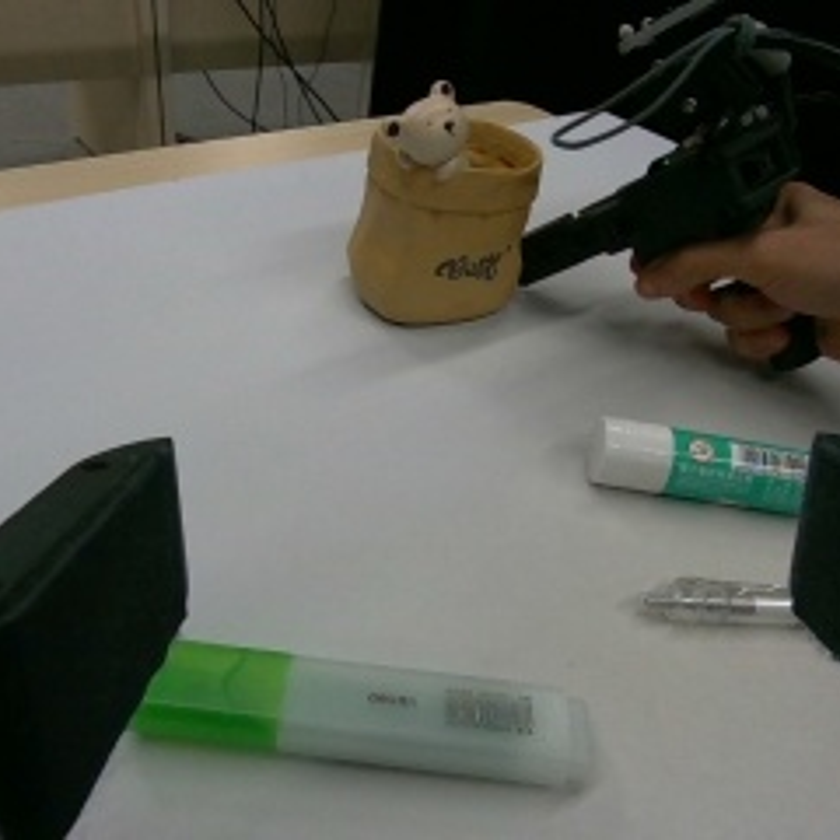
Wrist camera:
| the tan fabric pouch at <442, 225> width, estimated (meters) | 0.074 |
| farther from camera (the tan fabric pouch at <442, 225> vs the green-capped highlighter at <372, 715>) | tan fabric pouch |
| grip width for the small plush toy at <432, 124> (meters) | 0.029 |
